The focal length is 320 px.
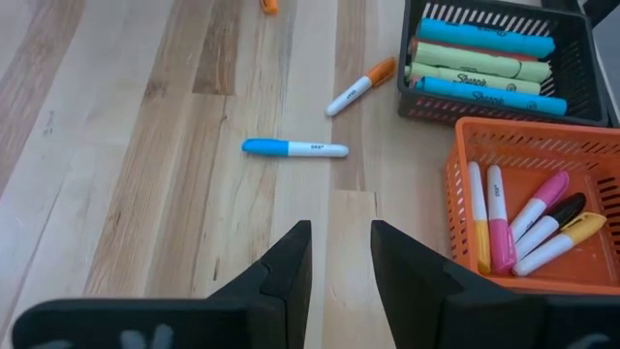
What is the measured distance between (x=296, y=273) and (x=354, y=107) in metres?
0.238

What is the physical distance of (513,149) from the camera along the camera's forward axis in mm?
244

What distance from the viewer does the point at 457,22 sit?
28.4 cm

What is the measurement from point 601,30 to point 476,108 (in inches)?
9.37

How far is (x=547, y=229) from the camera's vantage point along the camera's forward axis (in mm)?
236

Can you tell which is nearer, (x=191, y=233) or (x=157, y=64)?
(x=191, y=233)

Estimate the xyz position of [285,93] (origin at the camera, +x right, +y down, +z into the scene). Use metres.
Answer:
(-0.024, -0.076, 0.291)

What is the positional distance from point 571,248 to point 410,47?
21.4cm

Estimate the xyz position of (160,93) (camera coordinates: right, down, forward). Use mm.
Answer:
(-138, -75, 288)

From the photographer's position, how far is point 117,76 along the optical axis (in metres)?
0.294

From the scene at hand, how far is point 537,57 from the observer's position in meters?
0.282

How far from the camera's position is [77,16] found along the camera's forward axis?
0.318 m

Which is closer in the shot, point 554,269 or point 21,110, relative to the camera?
point 554,269

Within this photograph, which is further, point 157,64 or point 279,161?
point 157,64

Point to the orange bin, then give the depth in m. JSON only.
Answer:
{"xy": [523, 177], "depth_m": 0.264}

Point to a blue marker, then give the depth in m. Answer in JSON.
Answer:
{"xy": [294, 146], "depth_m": 0.261}

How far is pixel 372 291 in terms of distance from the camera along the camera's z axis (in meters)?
0.231

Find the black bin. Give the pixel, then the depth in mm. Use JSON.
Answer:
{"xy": [499, 58], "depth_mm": 278}

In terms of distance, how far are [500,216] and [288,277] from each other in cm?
23.0

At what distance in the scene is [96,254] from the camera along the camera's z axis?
0.771 ft
